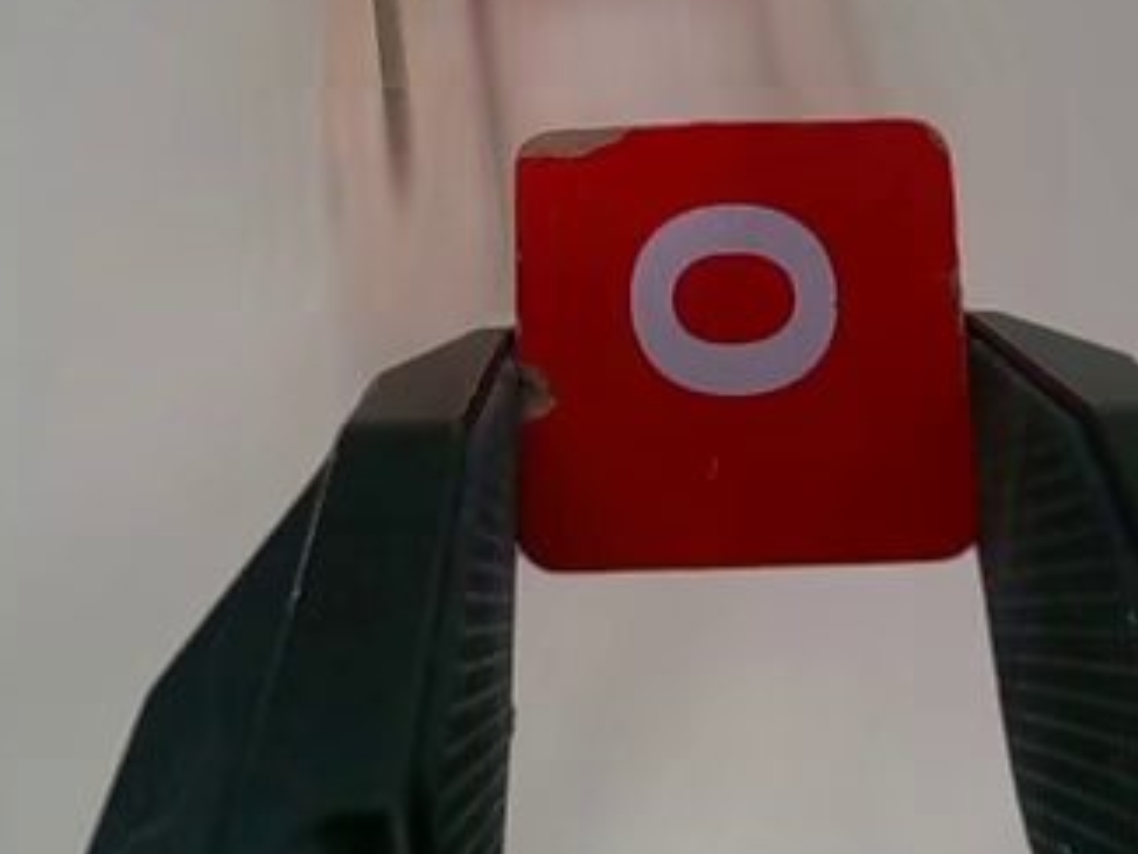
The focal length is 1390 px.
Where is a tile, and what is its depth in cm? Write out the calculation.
Location: (733, 334)
Edges: (521, 351), (966, 339)
Size in pixels = sqrt((966 - 521)**2 + (351 - 339)**2) = 445 px
Real size ~ 3.1 cm
Distance from the camera = focal length * real size / size in pixels = 1390 * 3.1 / 445 = 9.7 cm
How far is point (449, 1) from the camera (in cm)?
18.6
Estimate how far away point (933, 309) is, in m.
0.098
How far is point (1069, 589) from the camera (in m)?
0.075
